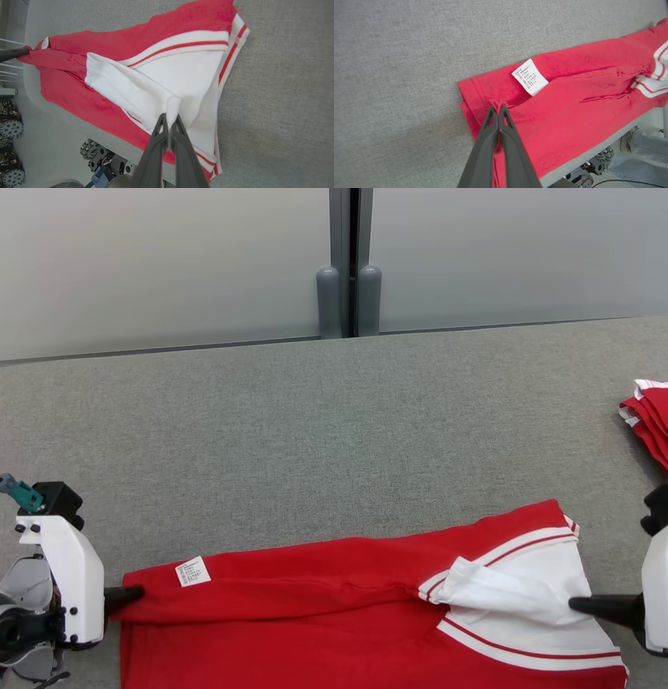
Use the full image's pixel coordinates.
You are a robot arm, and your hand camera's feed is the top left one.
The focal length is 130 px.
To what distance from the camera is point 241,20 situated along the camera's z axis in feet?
0.393

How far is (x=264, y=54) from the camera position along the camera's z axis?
11.6 centimetres

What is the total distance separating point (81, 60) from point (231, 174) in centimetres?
28.8

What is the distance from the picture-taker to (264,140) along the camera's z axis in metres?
0.118

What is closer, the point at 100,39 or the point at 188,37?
the point at 188,37

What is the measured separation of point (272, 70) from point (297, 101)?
34mm

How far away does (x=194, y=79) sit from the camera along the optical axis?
141mm

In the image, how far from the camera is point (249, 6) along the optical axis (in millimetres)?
121

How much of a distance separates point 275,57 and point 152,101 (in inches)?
4.96

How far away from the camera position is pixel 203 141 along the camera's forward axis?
0.138 m

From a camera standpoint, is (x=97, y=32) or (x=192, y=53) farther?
(x=97, y=32)

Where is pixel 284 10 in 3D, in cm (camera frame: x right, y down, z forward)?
(10.5, -8.4, 10.9)

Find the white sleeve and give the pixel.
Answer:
[174,104]

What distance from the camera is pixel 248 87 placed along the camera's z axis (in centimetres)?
12.2

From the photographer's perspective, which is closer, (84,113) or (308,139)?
(308,139)

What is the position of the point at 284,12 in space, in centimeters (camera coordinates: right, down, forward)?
(10.5, -8.3, 10.8)

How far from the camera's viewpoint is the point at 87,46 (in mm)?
225

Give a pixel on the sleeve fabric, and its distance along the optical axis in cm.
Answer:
(146, 86), 16.1 cm

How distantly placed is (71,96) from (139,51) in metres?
0.179
